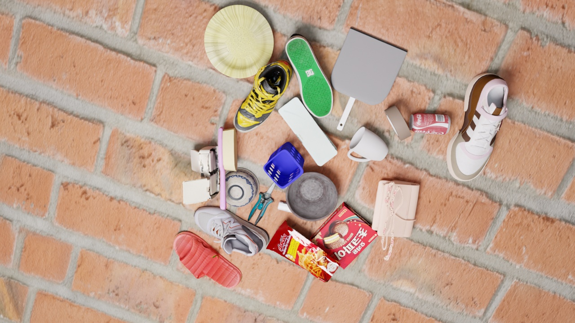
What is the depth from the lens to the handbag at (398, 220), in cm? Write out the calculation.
Edges: (397, 180), (387, 260)
Actual size across the line of sight ≈ 21.7 cm
Apparent size = sqrt((397 - 387)^2 + (260 - 180)^2) = 81 px
Focal length ≈ 410 px
Depth = focal length * actual size / apparent size = 410 * 21.7 / 81 = 109.8 cm
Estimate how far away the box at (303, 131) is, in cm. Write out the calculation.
Edges: (286, 103), (329, 160)
Actual size across the line of sight ≈ 19.9 cm
Apparent size = sqrt((329 - 286)^2 + (160 - 103)^2) = 71 px
Depth = focal length * actual size / apparent size = 410 * 19.9 / 71 = 114.9 cm
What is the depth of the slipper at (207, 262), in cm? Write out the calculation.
Edges: (175, 236), (235, 286)
Actual size across the line of sight ≈ 24.0 cm
Apparent size = sqrt((235 - 175)^2 + (286 - 236)^2) = 78 px
Depth = focal length * actual size / apparent size = 410 * 24.0 / 78 = 126.2 cm
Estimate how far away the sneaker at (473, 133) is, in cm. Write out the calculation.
Edges: (495, 74), (459, 181)
Actual size across the line of sight ≈ 29.1 cm
Apparent size = sqrt((495 - 459)^2 + (181 - 74)^2) = 113 px
Depth = focal length * actual size / apparent size = 410 * 29.1 / 113 = 105.6 cm
